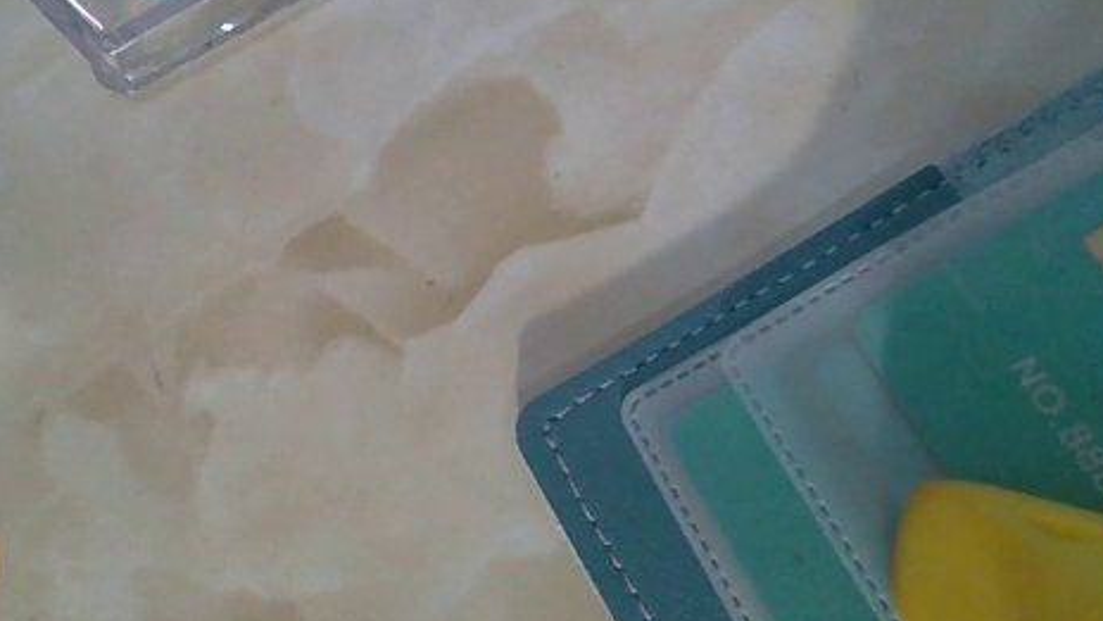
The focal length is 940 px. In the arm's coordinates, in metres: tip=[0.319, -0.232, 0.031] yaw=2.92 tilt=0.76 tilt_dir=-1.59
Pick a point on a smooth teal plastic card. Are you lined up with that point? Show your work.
Smooth teal plastic card: at (1047, 391)
Going straight down, the gripper lands at: (473, 514)
Gap right in the image ≈ 0.060 m
Gap up in the image ≈ 0.014 m
Image right, in the arm's axes = (cos(yaw), sin(yaw)) = (cos(2.92), sin(2.92)) = (-0.976, 0.220)
Image up, in the arm's axes = (-sin(yaw), cos(yaw)) = (-0.220, -0.976)
Move = gap right × image right + gap up × image up = 0.060 × (-0.976, 0.220) + 0.014 × (-0.220, -0.976) = (-0.062, 0.000) m
Goal = tip + move = (0.319, -0.232) + (-0.062, 0.000) = (0.257, -0.232) m
Length of the move = √((-0.062)² + 0.000²) = 0.062 m
Lined up (within 0.02 m)? 0.062 ≥ 0.02, so no
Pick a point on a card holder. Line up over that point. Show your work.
Card holder: at (640, 534)
Going straight down, the gripper lands at: (473, 514)
Gap right in the image ≈ 0.020 m
Gap up in the image ≈ -0.001 m
Image right, in the arm's axes = (cos(yaw), sin(yaw)) = (cos(2.92), sin(2.92)) = (-0.976, 0.220)
Image up, in the arm's axes = (-sin(yaw), cos(yaw)) = (-0.220, -0.976)
Move = gap right × image right + gap up × image up = 0.020 × (-0.976, 0.220) + (-0.001) × (-0.220, -0.976) = (-0.019, 0.005) m
Goal = tip + move = (0.319, -0.232) + (-0.019, 0.005) = (0.300, -0.227) m
Length of the move = √((-0.019)² + 0.005²) = 0.01965 m
Already lined up (within 0.02 m)? 0.01965 < 0.02, so yes
